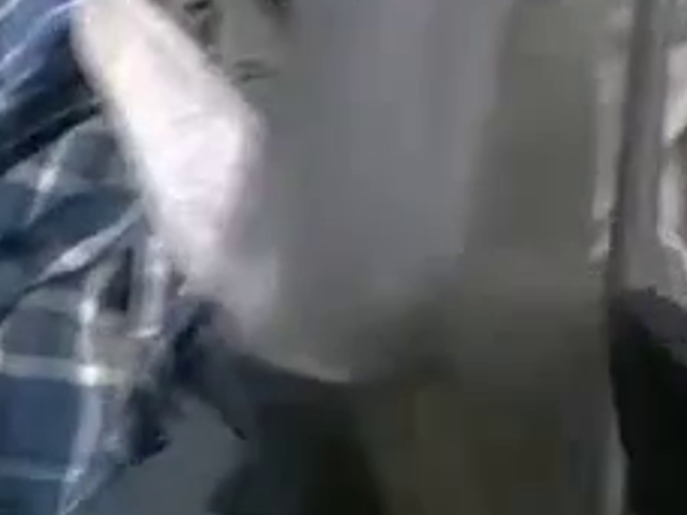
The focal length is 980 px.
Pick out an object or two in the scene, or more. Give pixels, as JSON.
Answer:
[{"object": "grey tee", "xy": [447, 43]}]

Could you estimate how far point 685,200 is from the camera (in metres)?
0.23

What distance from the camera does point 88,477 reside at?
26.9cm

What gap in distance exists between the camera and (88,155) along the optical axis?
268mm

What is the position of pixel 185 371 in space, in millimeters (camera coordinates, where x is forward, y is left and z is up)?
(262, 41, -29)

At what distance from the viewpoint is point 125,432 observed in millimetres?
268

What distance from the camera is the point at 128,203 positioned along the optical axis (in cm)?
27.4

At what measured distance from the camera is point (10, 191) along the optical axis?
266 mm

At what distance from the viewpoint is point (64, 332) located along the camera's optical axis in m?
0.28

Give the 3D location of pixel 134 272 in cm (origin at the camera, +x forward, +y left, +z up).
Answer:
(27.8, 5.8, -0.4)

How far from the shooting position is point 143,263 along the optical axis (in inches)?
10.84
